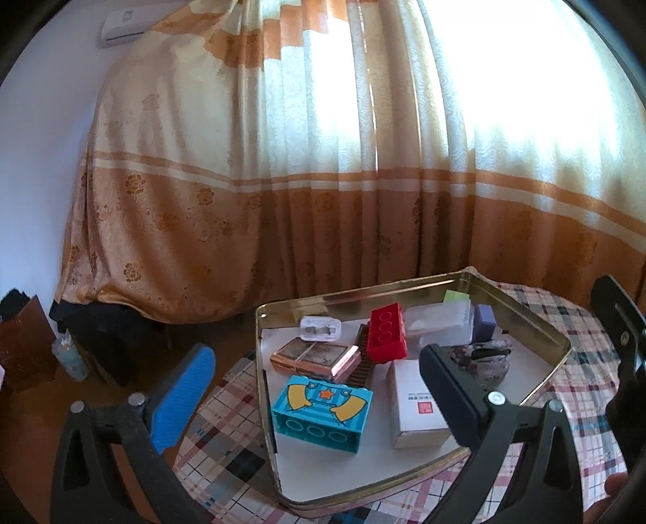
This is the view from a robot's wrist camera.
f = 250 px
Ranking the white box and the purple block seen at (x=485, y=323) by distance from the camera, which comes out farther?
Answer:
The purple block
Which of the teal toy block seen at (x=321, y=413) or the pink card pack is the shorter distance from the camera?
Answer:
The teal toy block
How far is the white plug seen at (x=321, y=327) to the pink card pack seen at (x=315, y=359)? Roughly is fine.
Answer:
0.03 m
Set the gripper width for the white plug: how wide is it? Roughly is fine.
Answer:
0.02 m
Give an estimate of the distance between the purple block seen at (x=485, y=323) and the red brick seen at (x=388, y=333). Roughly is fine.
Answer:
0.11 m
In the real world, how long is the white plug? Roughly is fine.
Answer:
0.04 m
